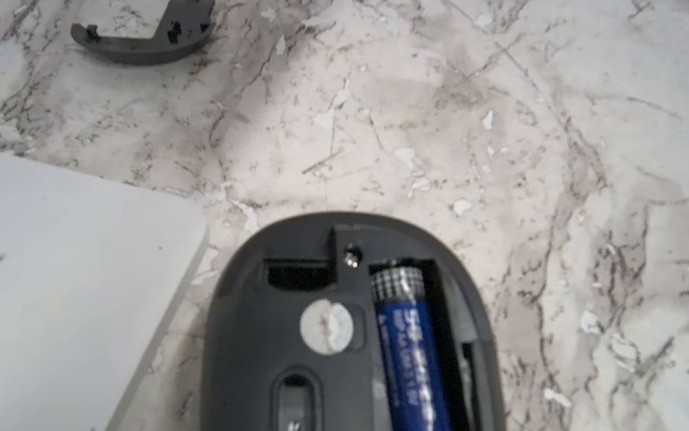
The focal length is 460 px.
**Question:** What's the camera's distance to the surface at (476, 79)?
**Answer:** 0.196 m or so.

**Question:** Need to know the nearer one: the surface at (607, 236) or the surface at (77, 373).
**Answer:** The surface at (77, 373) is nearer.

**Question:** If I'm looking through this camera, how far away is the surface at (633, 68)?
**Answer:** 0.204 m, roughly.

**Question:** As seen in the photo, which lies farther from the camera: the surface at (434, 327) or the surface at (602, 380)?
**Answer:** The surface at (602, 380) is further.

**Question:** I'd like the distance from the camera to the surface at (606, 26).
**Answer:** I'd estimate 0.222 m.

